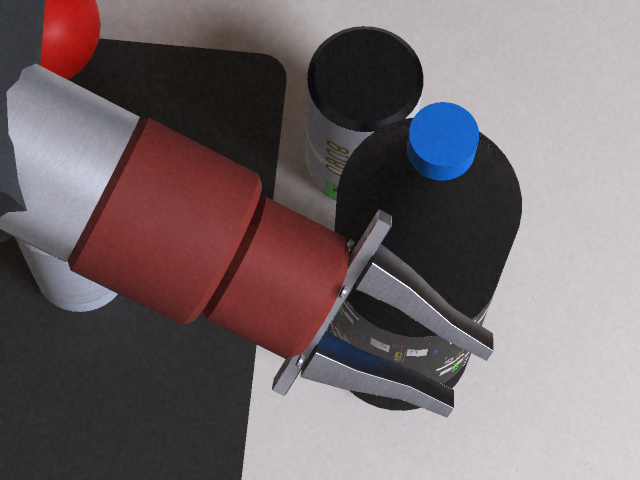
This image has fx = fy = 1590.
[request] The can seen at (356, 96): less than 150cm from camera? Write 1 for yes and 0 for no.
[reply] 1
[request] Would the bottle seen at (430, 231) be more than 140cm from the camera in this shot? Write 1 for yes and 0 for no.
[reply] 0
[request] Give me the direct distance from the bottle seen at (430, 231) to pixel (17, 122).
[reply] around 22.6cm
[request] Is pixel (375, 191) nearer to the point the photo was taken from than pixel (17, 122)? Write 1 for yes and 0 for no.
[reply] 0
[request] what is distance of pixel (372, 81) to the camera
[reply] around 89.7cm
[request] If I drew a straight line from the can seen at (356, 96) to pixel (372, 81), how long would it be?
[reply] around 1.3cm
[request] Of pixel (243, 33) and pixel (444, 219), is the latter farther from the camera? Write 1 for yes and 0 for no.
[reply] 0
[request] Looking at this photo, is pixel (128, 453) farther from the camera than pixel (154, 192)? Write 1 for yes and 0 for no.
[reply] 1
